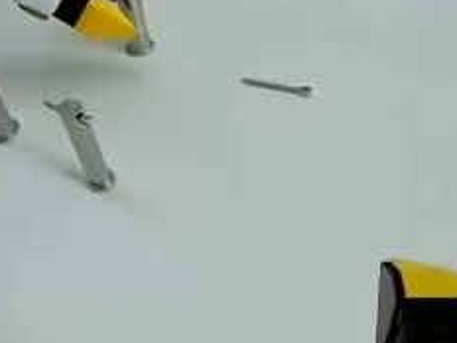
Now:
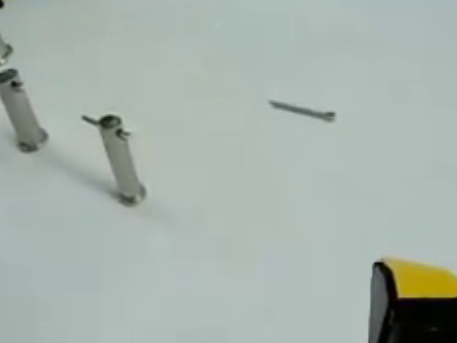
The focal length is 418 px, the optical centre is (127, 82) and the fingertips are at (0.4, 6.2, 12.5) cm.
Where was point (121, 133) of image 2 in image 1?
[81, 117]
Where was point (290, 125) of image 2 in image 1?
[265, 103]
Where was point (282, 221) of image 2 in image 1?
[256, 204]
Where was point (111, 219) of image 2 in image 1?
[82, 207]
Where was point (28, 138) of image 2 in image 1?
out of view
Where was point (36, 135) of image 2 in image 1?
[7, 125]
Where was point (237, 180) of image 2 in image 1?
[209, 162]
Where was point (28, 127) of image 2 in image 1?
out of view
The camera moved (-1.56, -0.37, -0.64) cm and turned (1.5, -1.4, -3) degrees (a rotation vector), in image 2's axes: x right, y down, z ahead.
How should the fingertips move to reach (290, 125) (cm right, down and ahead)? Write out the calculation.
In image 1: (265, 103)
Lens distortion: too large to triangulate
Depth ≈ 28.4 cm
Right of the camera ≈ 11.7 cm
Down from the camera ≈ 3.1 cm
Offset = (right, down, depth) - fingertips = (11.7, 3.1, 28.4) - (0.4, 6.2, 12.5) = (11.3, -3.1, 15.9) cm
Between the fingers? no
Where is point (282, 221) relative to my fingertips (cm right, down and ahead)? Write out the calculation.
In image 1: (256, 204)
Lens distortion: too large to triangulate
Depth ≈ 22.0 cm
Right of the camera ≈ 8.9 cm
Down from the camera ≈ 8.0 cm
Offset = (right, down, depth) - fingertips = (8.9, 8.0, 22.0) - (0.4, 6.2, 12.5) = (8.5, 1.8, 9.5) cm
Between the fingers? no
